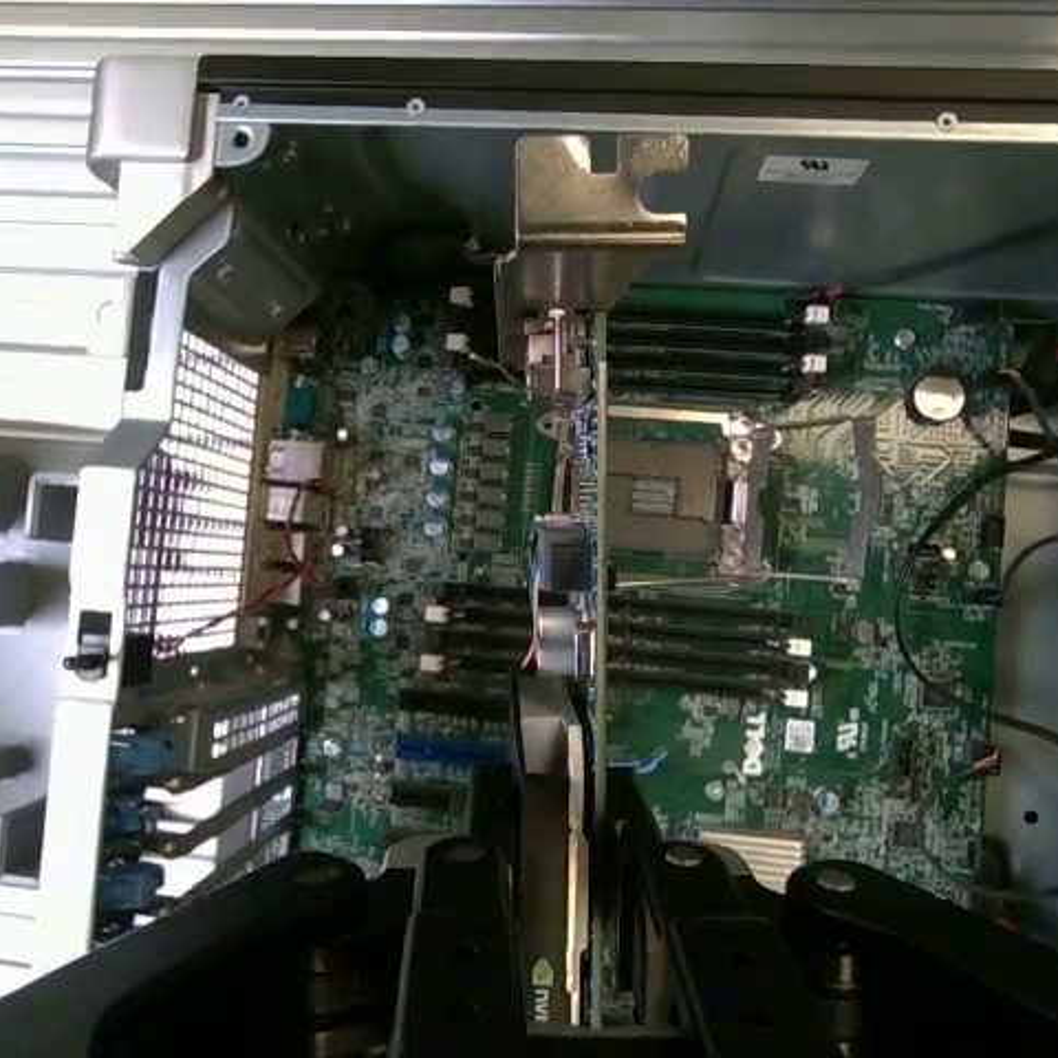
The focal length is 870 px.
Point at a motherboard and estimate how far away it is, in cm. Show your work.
Location: (772, 452)
Endpoints: (274, 568), (991, 600)
Size in the image = √((991 − 274)² + (600 − 568)²) = 718 px
Actual size ≈ 29.5 cm
Depth = focal length × actual size ÷ size in the image = 870 × 29.5 ÷ 718 = 35.7 cm
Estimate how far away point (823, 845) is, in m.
0.353
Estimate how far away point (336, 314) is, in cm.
39.2
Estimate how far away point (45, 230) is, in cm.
43.7
